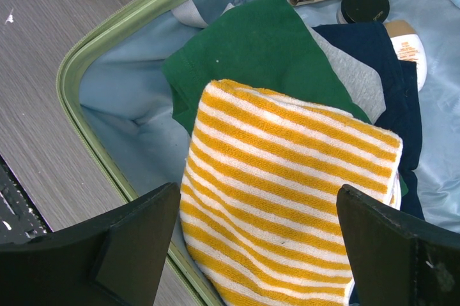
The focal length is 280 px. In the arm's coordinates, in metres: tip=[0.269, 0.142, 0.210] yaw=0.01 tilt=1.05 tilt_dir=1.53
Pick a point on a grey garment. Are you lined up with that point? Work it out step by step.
Grey garment: pixel (357, 76)
Going straight down, the gripper lands at: (247, 195)
Error right in the picture ≈ 0.124 m
Error up in the picture ≈ 0.135 m
Picture right, in the arm's axes = (cos(yaw), sin(yaw)) = (cos(0.01), sin(0.01)) = (1.000, 0.010)
Picture up, in the arm's axes = (-sin(yaw), cos(yaw)) = (-0.010, 1.000)
Move = error right * picture right + error up * picture up = 0.124 * (1.000, 0.010) + 0.135 * (-0.010, 1.000) = (0.123, 0.136) m
Goal = tip + move = (0.269, 0.142) + (0.123, 0.136) = (0.392, 0.278) m
Length of the move = sqrt(0.123^2 + 0.136^2) = 0.183 m
Lined up (within 0.02 m)? 0.183 >= 0.02, so no
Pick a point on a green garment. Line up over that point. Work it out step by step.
Green garment: pixel (255, 49)
Going straight down, the gripper lands at: (247, 195)
Error right in the picture ≈ 0.007 m
Error up in the picture ≈ 0.142 m
Picture right, in the arm's axes = (cos(yaw), sin(yaw)) = (cos(0.01), sin(0.01)) = (1.000, 0.010)
Picture up, in the arm's axes = (-sin(yaw), cos(yaw)) = (-0.010, 1.000)
Move = error right * picture right + error up * picture up = 0.007 * (1.000, 0.010) + 0.142 * (-0.010, 1.000) = (0.006, 0.142) m
Goal = tip + move = (0.269, 0.142) + (0.006, 0.142) = (0.275, 0.284) m
Length of the move = sqrt(0.006^2 + 0.142^2) = 0.142 m
Lined up before the move (within 0.02 m)? 0.142 >= 0.02, so no
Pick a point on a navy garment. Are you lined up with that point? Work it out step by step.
Navy garment: pixel (361, 38)
Going straight down, the gripper lands at: (247, 195)
Error right in the picture ≈ 0.135 m
Error up in the picture ≈ 0.185 m
Picture right, in the arm's axes = (cos(yaw), sin(yaw)) = (cos(0.01), sin(0.01)) = (1.000, 0.010)
Picture up, in the arm's axes = (-sin(yaw), cos(yaw)) = (-0.010, 1.000)
Move = error right * picture right + error up * picture up = 0.135 * (1.000, 0.010) + 0.185 * (-0.010, 1.000) = (0.133, 0.186) m
Goal = tip + move = (0.269, 0.142) + (0.133, 0.186) = (0.402, 0.328) m
Length of the move = sqrt(0.133^2 + 0.186^2) = 0.229 m
Lined up (within 0.02 m)? 0.229 >= 0.02, so no
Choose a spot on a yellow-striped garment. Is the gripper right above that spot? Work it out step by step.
Yellow-striped garment: pixel (280, 148)
Going straight down, the gripper lands at: (247, 195)
Error right in the picture ≈ 0.027 m
Error up in the picture ≈ 0.039 m
Picture right, in the arm's axes = (cos(yaw), sin(yaw)) = (cos(0.01), sin(0.01)) = (1.000, 0.010)
Picture up, in the arm's axes = (-sin(yaw), cos(yaw)) = (-0.010, 1.000)
Move = error right * picture right + error up * picture up = 0.027 * (1.000, 0.010) + 0.039 * (-0.010, 1.000) = (0.027, 0.039) m
Goal = tip + move = (0.269, 0.142) + (0.027, 0.039) = (0.296, 0.181) m
Length of the move = sqrt(0.027^2 + 0.039^2) = 0.047 m
Lined up (within 0.02 m)? 0.047 >= 0.02, so no
